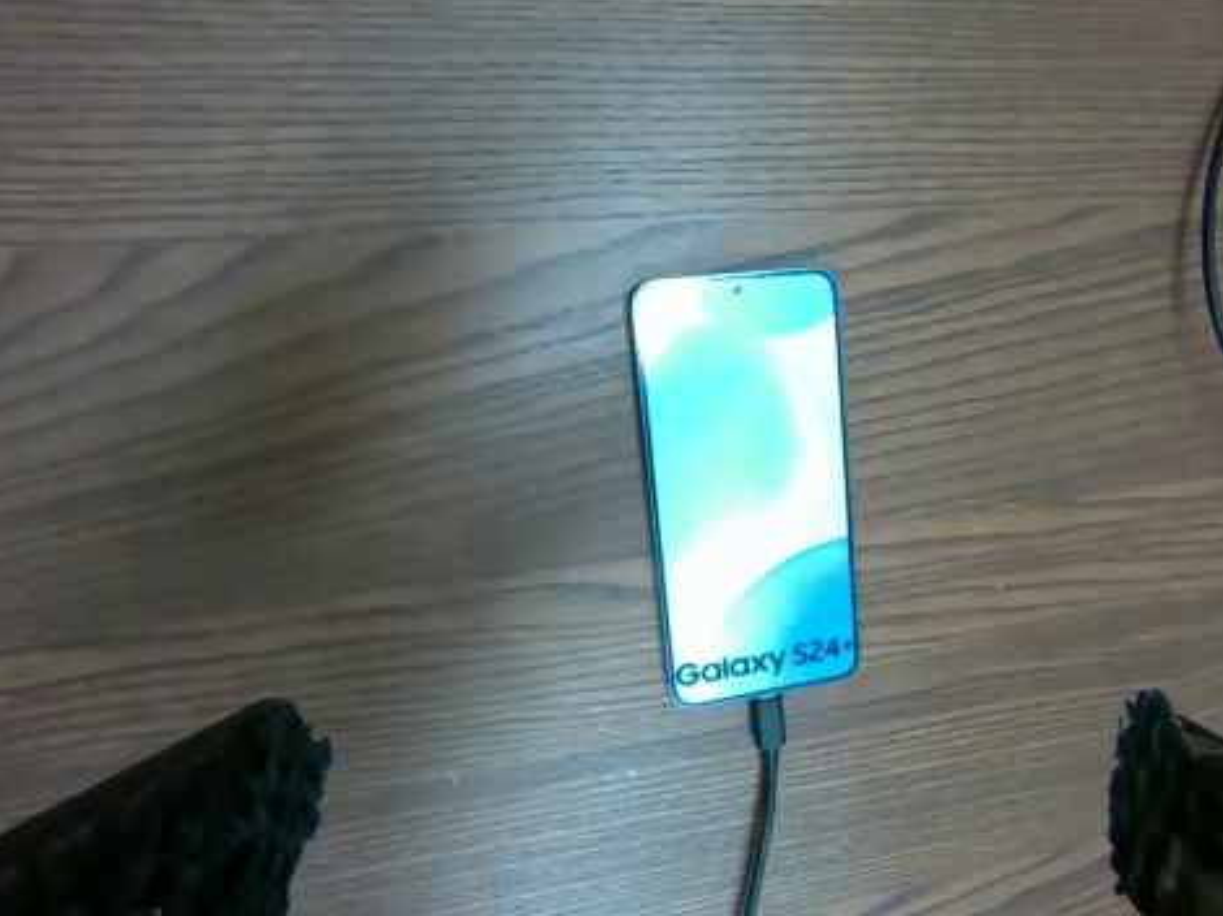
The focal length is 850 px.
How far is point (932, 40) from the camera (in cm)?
31.2
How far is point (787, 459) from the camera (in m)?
0.31
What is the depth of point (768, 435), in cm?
30.9
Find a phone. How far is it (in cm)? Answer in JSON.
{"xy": [732, 331], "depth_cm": 30.0}
